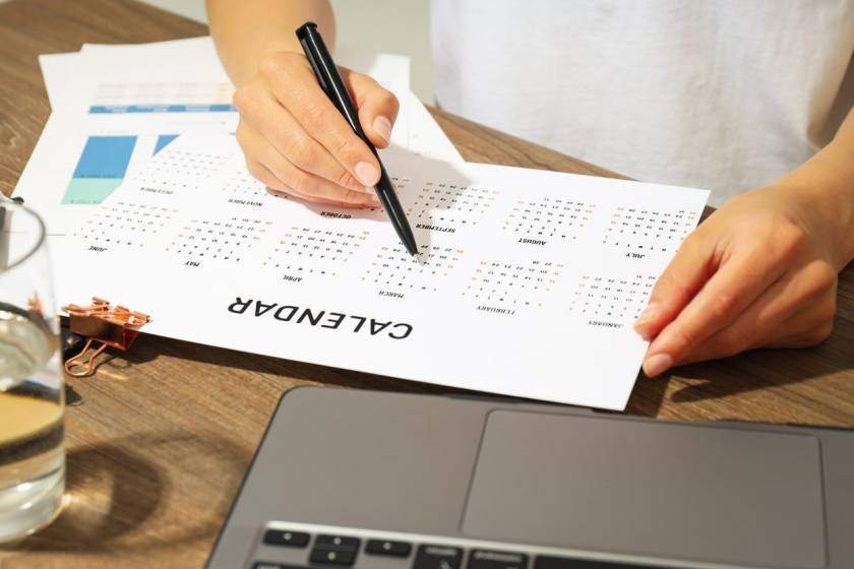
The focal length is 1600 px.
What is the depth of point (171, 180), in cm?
73.1
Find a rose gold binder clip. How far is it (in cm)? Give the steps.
Position in the image: (102, 330)
Edges: (65, 362), (129, 310)
Size in pixels = √((129 - 65)² + (362 - 310)²) = 82 px
Actual size ≈ 3.3 cm
Depth = focal length · actual size / size in pixels = 1600 · 3.3 / 82 = 64.4 cm
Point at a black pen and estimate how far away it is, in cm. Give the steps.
Position in the image: (352, 117)
Edges: (305, 23), (417, 253)
Size in pixels = √((417 - 305)² + (253 - 23)²) = 256 px
Actual size ≈ 11.5 cm
Depth = focal length · actual size / size in pixels = 1600 · 11.5 / 256 = 71.9 cm
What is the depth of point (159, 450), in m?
0.596
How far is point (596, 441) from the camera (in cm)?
57.3
